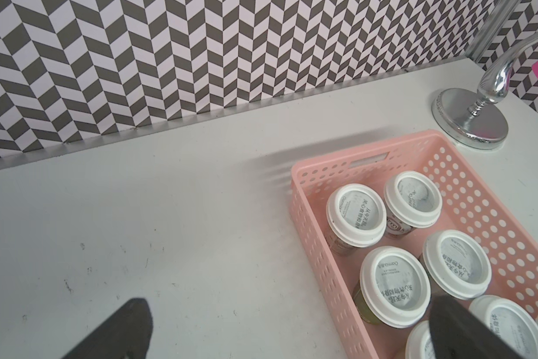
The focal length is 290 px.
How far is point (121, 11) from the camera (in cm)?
35.7
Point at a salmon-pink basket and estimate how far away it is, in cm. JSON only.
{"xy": [529, 279], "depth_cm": 35.9}
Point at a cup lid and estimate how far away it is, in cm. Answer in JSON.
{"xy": [394, 278], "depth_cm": 31.0}
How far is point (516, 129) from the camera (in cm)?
61.7
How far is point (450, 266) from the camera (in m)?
0.331
